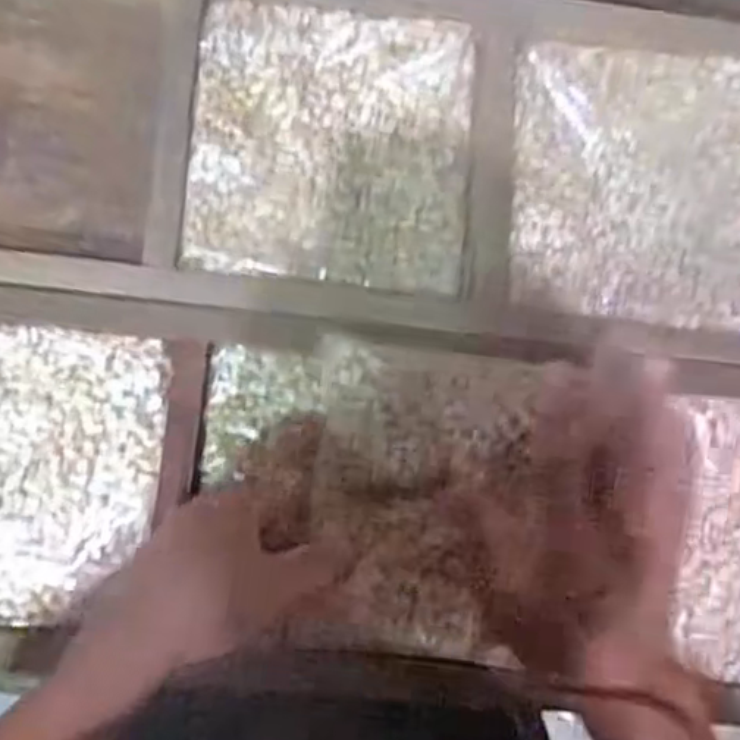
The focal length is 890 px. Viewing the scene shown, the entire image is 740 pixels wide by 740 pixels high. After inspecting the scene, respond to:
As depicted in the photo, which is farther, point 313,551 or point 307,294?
point 307,294

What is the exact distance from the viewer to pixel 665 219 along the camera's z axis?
572 mm

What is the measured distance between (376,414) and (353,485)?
0.144 ft

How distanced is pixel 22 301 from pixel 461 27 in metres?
0.319

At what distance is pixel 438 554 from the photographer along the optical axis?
502mm

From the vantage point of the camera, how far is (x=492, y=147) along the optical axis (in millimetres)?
567

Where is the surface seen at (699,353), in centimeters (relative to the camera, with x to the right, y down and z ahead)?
(20.9, -1.0, 55.7)

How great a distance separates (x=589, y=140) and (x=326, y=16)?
0.183 metres

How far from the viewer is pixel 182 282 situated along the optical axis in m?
0.549

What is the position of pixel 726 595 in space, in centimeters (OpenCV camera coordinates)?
(22.3, 14.1, 54.1)

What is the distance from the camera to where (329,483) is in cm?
52.3

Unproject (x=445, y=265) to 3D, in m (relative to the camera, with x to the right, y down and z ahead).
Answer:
(0.047, -0.064, 0.555)

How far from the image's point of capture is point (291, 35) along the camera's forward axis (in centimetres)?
57.3

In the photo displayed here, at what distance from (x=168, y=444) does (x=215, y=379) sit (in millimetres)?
47

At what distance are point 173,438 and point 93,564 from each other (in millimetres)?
86

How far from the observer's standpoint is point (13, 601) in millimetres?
517

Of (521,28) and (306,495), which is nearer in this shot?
(306,495)

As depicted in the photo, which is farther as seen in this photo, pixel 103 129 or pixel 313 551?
pixel 103 129

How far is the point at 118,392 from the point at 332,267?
148 mm

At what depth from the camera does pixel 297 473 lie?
1.722 feet

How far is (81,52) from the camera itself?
0.584 meters
